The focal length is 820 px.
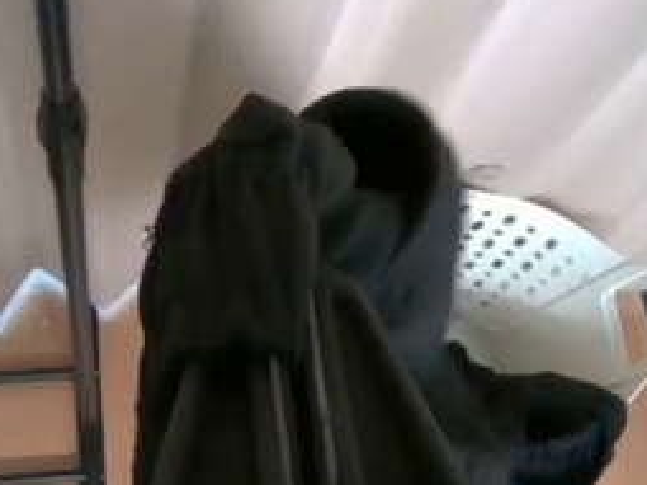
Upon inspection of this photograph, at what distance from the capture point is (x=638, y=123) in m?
1.028

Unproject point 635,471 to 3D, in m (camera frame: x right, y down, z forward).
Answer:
(0.533, 0.397, 1.447)

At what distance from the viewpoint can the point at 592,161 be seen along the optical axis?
3.636 ft

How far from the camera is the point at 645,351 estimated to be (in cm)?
120.9

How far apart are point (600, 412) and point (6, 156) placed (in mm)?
814

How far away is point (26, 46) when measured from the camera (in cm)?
78.3

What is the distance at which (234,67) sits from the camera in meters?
0.831

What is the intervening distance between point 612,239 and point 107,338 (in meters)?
0.810

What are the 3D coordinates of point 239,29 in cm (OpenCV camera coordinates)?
(-8.1, -19.9, 78.6)

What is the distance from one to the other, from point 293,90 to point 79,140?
13.09 inches

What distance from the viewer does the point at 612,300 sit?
3.964 ft

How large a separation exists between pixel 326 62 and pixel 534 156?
0.411m

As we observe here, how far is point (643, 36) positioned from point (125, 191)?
1.994 feet

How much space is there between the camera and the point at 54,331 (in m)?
1.270

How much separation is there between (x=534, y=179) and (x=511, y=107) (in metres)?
0.206

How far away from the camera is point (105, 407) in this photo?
1224 millimetres

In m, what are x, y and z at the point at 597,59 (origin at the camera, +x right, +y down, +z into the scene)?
(0.275, -0.183, 0.891)

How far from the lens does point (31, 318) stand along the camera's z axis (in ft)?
4.170
